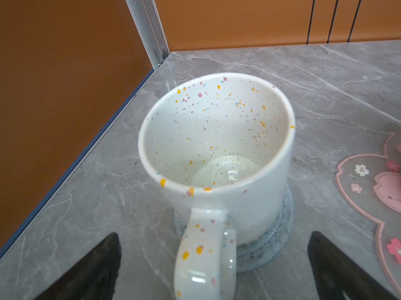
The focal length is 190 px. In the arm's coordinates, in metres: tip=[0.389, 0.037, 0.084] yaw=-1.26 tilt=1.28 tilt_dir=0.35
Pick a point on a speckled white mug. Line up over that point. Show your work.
Speckled white mug: at (214, 131)
Where the gripper would land: (213, 244)
Error right in the picture ≈ -0.001 m
Error up in the picture ≈ 0.096 m
Picture right, in the arm's axes = (cos(yaw), sin(yaw)) = (cos(-1.26), sin(-1.26)) = (0.306, -0.952)
Picture up, in the arm's axes = (-sin(yaw), cos(yaw)) = (0.952, 0.306)
Move = error right · picture right + error up · picture up = -0.001 · (0.306, -0.952) + 0.096 · (0.952, 0.306) = (0.091, 0.030) m
New position = tip + move = (0.389, 0.037) + (0.091, 0.030) = (0.480, 0.067) m
Length of the move = √(0.091² + 0.030²) = 0.096 m
Lined up already (within 0.02 m)? 0.096 ≥ 0.02, so no
